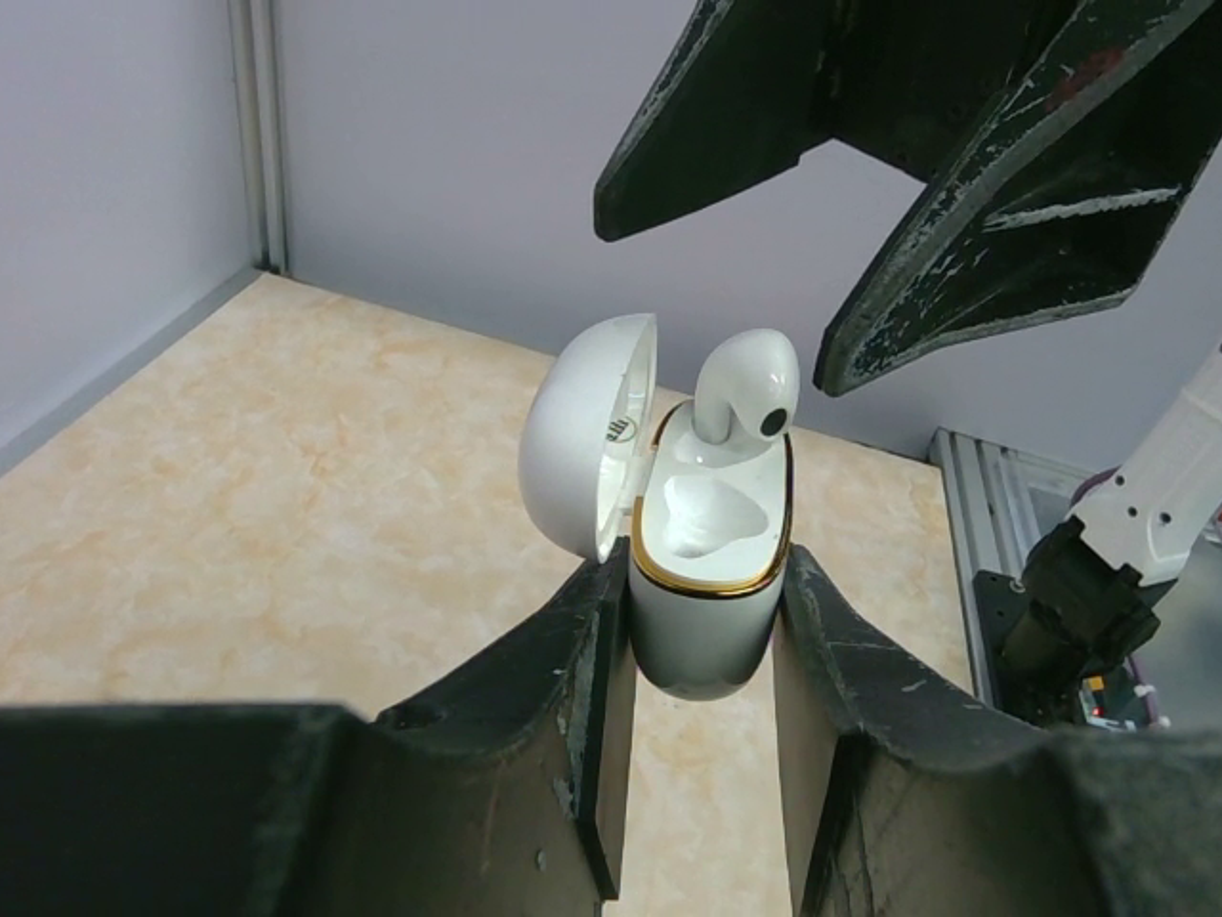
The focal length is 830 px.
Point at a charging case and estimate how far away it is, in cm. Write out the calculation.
Position in the image: (661, 488)
Edges: (566, 349), (770, 630)
Apparent size = sqrt((770 - 566)^2 + (630 - 349)^2) = 347 px
Actual size: about 5.2 cm
Depth = focal length * actual size / apparent size = 830 * 5.2 / 347 = 12.4 cm
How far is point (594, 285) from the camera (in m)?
0.846
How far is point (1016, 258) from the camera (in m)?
0.158
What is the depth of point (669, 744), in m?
0.528
